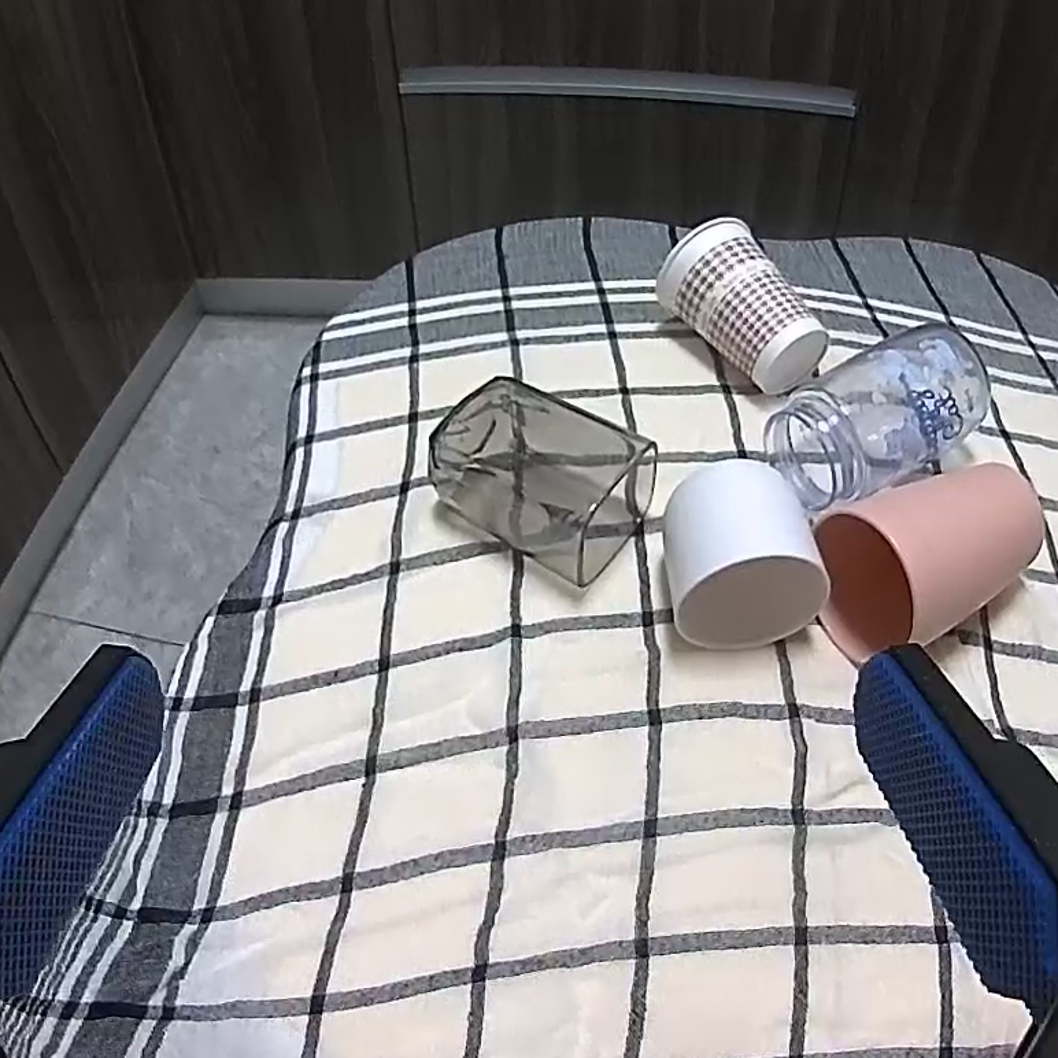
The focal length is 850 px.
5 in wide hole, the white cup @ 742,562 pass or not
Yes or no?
yes
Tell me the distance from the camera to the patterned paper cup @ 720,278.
18.8 in
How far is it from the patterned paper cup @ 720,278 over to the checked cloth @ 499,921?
14.1 in
